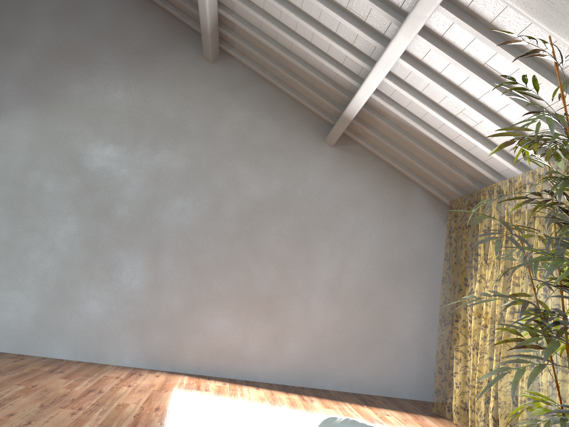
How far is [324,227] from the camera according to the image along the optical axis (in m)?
6.60

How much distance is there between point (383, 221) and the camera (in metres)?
6.71

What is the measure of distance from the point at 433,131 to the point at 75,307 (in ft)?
15.5

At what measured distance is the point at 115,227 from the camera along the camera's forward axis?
20.7 ft

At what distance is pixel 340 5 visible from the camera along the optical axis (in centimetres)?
440

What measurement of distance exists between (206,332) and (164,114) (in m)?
2.90

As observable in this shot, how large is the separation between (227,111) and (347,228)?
2.27 metres

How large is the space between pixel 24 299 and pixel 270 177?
342cm

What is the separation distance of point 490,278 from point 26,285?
20.3 m

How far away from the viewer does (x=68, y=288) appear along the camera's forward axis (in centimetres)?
613

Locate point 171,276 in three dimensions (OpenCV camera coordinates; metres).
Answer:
(-1.44, 0.81, 6.29)

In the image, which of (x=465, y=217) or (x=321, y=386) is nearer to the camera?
(x=321, y=386)

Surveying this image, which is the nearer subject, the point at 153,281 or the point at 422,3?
the point at 422,3

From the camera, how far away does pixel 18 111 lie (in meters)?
6.37

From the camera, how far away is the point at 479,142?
4.88 metres

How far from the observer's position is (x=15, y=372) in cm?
498

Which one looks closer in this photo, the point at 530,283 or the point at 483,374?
the point at 530,283

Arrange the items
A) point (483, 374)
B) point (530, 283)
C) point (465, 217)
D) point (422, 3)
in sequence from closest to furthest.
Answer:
point (422, 3)
point (465, 217)
point (530, 283)
point (483, 374)

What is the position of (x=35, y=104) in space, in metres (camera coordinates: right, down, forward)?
(-3.24, -1.41, 6.41)

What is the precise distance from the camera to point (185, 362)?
243 inches

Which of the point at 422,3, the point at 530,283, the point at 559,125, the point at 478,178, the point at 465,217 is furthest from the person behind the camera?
the point at 530,283

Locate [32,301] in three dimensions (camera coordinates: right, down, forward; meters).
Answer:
(-3.10, 1.08, 6.06)

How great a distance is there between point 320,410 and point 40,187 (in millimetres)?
4368
